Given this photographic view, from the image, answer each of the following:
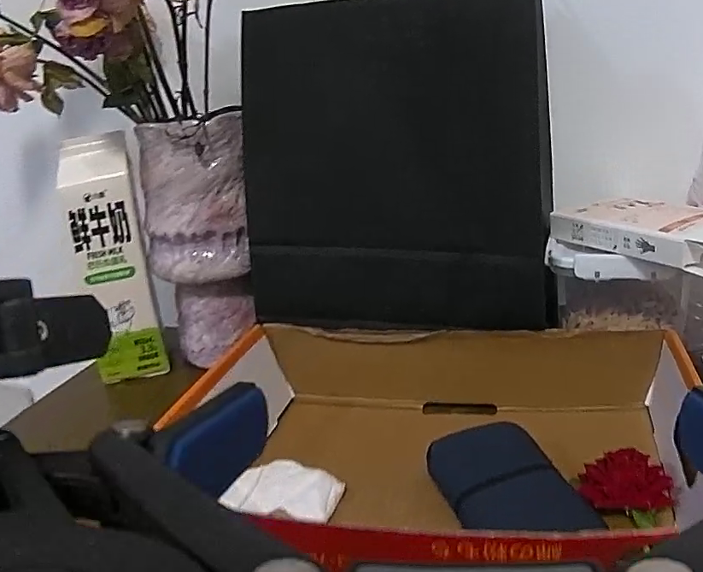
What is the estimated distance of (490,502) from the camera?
0.343 meters

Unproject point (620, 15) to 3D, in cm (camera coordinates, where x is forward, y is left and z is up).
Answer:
(47.5, -22.5, 23.3)

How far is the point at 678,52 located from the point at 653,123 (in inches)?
2.69

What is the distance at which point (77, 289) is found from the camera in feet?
1.883

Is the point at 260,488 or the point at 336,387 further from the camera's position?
the point at 336,387

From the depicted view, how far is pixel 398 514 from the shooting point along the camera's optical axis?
389mm

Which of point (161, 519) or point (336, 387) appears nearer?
point (161, 519)

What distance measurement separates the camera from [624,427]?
17.24 inches

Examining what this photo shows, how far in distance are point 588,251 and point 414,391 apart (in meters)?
0.176

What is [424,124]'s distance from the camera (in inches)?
18.16

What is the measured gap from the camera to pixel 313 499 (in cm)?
39.1

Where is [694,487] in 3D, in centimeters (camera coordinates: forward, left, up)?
(32.0, -19.4, -12.3)

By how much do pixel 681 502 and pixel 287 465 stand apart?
0.259m

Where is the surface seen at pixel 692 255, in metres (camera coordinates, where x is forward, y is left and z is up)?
(0.385, -0.229, 0.019)

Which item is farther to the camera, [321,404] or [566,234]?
[321,404]

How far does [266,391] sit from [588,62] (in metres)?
0.389

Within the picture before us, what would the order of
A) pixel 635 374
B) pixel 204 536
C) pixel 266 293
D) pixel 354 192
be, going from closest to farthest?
pixel 204 536 → pixel 635 374 → pixel 354 192 → pixel 266 293

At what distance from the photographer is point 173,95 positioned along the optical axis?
0.608 m

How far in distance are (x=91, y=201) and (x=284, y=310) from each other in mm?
208

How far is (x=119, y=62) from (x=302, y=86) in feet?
0.622

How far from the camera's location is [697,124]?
48.0 cm

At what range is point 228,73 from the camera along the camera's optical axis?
0.633 meters

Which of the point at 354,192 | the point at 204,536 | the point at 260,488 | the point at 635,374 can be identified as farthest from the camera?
the point at 354,192
